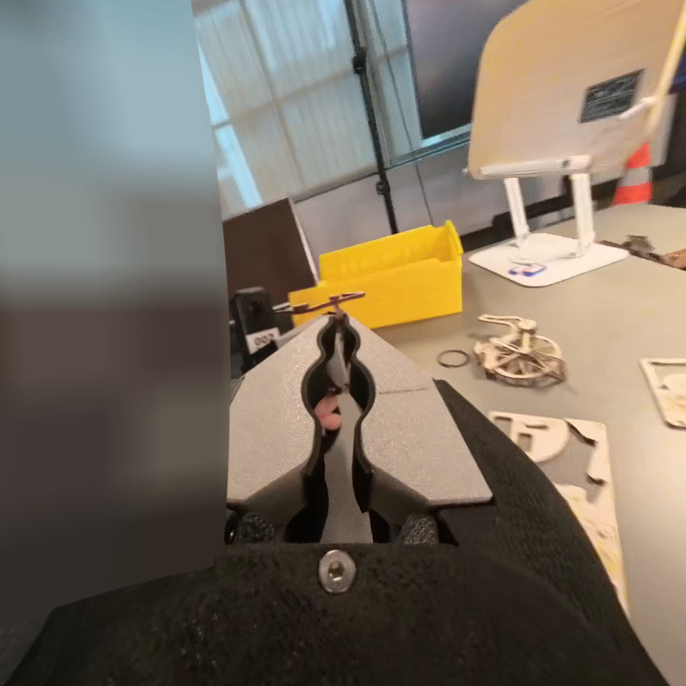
Q: Measure how far the point at column 401, row 213 and the point at column 253, row 276 are from each other. Answer in metres. A rough figure will do. Answer in a sentence.
A: I'd say 1.4m.
Q: What's the depth to the point at column 407, row 215? Answer in metres. A rough figure will do. Tell me briefly.
A: Roughly 2.8m from the viewpoint.
Q: which is deeper the point at column 401, row 213 or the point at column 260, row 408
Answer in a sentence.
A: The point at column 401, row 213 is further away.
Q: How much distance separates the camera from the point at column 253, row 276? Answer in metres. A rough figure will do. Tell me briefly.
A: Somewhere near 2.9m.
Q: How much distance separates the camera from the point at column 574, row 298? Answer in metres. A rough figure will do. Tell me briefly.
A: 0.5m, roughly.
